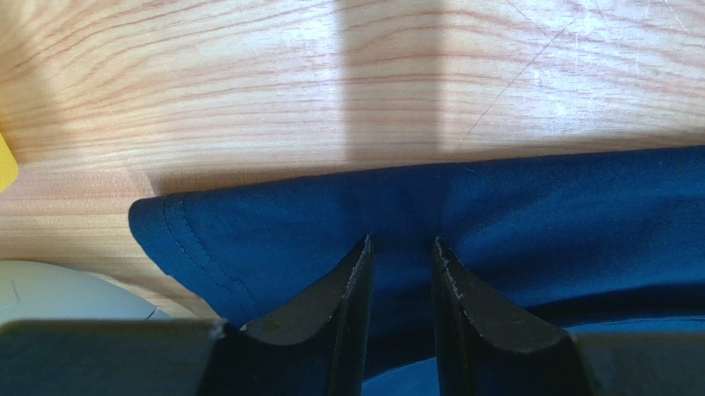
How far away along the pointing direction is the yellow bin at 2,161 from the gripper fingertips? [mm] 10 mm
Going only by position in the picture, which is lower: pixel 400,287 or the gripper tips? Pixel 400,287
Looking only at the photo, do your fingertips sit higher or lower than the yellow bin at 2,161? Lower
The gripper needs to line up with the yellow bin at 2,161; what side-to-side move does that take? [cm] Left: 12.9 cm
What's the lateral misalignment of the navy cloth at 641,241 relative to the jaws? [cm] Right: 8.1 cm
